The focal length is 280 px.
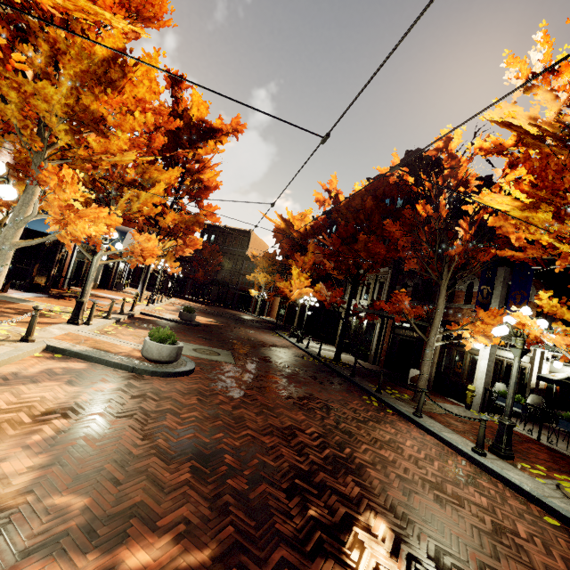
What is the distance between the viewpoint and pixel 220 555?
2.68 metres

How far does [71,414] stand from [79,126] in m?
6.46

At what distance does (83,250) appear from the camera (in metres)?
11.6

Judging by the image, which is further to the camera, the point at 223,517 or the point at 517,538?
the point at 517,538

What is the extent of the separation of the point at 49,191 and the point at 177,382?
16.6ft

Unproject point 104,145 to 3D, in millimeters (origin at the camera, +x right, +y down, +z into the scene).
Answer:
(-4373, -3379, 6910)

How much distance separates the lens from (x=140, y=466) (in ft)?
11.9

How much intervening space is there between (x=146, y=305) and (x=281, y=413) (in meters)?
16.7

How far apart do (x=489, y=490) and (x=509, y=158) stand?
22.2ft

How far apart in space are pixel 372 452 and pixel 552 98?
8034 mm

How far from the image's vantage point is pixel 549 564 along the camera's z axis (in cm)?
366

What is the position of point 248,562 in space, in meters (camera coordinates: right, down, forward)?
(-0.35, 2.60, 2.67)

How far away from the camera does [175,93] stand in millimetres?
19281

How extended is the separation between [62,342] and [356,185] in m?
13.0

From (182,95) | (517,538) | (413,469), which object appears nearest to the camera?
(517,538)

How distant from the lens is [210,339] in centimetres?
1390

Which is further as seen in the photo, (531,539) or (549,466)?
(549,466)

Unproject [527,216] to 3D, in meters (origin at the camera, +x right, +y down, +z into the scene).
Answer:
(5.51, -1.55, 6.46)

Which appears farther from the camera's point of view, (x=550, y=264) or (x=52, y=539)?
(x=550, y=264)

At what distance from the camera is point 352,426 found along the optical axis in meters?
6.87

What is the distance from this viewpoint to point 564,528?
15.1 feet

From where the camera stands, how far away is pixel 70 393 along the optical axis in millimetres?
5109

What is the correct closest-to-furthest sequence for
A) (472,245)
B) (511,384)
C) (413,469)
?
1. (413,469)
2. (511,384)
3. (472,245)
